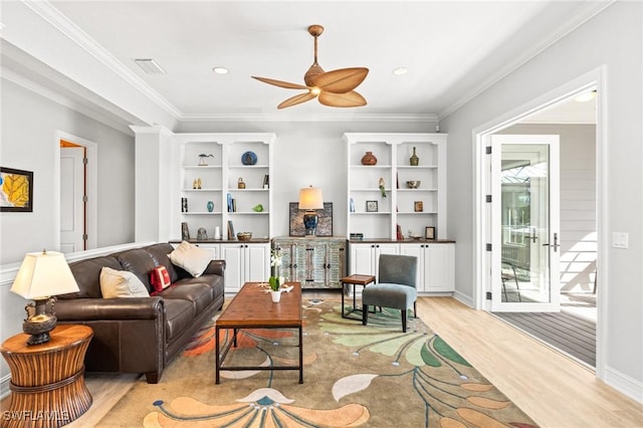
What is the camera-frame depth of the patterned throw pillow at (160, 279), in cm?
382.4
